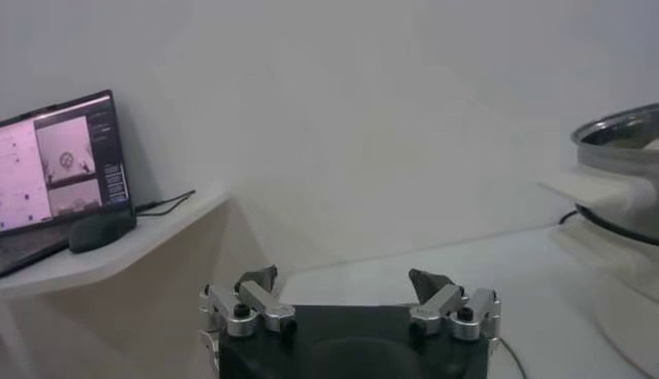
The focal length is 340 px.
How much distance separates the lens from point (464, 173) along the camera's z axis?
0.622m

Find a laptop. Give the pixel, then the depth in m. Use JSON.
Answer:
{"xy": [61, 160], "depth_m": 0.699}

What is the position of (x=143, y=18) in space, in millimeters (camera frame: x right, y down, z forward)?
(-365, -335, 651)

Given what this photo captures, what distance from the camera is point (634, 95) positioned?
555mm

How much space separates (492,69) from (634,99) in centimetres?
23.5

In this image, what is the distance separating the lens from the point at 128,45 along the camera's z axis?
670 millimetres

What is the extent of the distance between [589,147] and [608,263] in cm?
9.9

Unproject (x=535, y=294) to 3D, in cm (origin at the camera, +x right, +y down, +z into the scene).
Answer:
(27.4, 13.8, 45.0)

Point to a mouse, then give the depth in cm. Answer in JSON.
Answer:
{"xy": [100, 231], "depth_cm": 47.1}

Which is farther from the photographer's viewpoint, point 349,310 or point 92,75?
point 92,75

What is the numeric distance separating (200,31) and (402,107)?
0.408 meters

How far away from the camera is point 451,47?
0.579m

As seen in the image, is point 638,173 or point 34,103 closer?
point 638,173

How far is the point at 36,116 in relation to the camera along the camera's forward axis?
2.340 feet

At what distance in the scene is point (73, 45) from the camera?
2.259 ft

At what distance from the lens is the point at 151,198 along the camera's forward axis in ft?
2.424

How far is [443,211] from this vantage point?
2.111 feet

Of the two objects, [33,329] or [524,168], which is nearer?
[524,168]

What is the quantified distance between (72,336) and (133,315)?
199 millimetres
